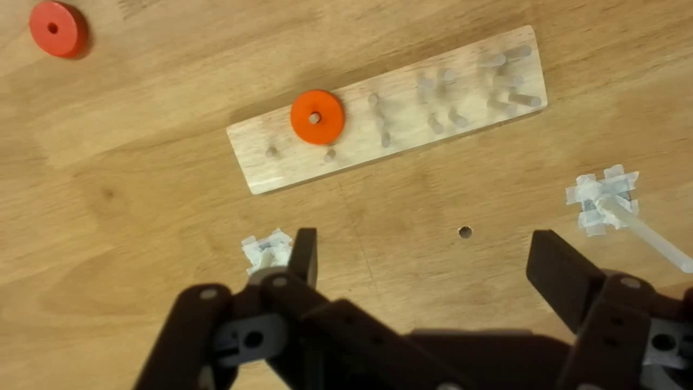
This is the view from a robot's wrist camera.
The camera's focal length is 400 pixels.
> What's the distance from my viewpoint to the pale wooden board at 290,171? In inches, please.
11.1 in.
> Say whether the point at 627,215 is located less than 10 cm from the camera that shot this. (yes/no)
No.
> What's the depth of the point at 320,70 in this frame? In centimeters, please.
27.9 cm.
